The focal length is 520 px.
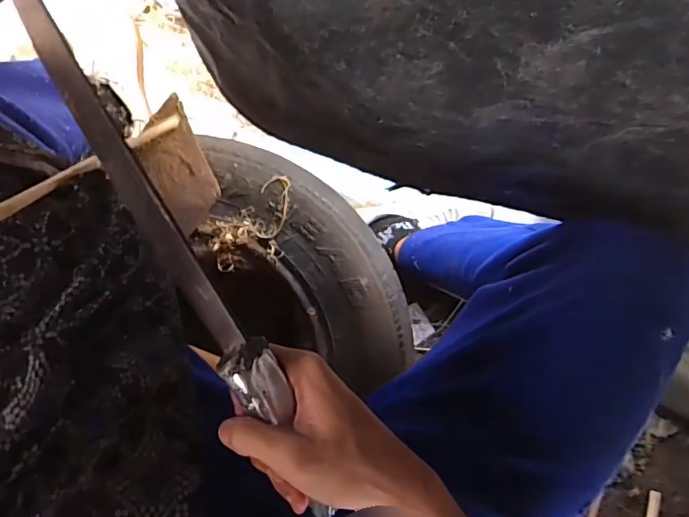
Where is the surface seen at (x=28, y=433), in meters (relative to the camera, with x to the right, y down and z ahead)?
(-0.183, 0.101, 0.283)

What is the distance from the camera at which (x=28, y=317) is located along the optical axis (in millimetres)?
311

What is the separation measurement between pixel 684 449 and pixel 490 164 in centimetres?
95.5

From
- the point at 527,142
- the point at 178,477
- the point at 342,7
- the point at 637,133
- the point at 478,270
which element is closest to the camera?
the point at 342,7

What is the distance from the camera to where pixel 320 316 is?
0.67 metres

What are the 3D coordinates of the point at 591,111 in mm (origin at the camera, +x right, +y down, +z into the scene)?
(140, -84, 312)

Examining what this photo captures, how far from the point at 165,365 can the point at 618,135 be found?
0.34 metres

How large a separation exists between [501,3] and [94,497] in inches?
13.77

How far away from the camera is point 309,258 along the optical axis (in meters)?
0.66

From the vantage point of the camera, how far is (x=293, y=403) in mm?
305

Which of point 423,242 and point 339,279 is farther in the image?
point 423,242

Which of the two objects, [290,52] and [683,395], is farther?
[683,395]

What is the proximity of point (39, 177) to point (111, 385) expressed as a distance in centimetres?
16.6

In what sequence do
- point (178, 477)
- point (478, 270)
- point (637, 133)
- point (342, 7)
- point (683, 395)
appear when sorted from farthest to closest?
point (683, 395) > point (478, 270) > point (637, 133) > point (178, 477) > point (342, 7)

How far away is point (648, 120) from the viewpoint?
31.6cm

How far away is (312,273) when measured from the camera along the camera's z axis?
2.171ft

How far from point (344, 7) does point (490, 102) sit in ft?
0.34

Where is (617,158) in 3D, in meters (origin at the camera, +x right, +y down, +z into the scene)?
(0.192, -0.072, 0.389)

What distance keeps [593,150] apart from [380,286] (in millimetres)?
315

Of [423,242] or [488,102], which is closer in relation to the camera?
[488,102]

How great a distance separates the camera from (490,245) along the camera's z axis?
623 millimetres

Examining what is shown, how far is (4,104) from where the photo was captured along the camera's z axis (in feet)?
1.43

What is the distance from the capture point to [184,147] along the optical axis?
1.842ft
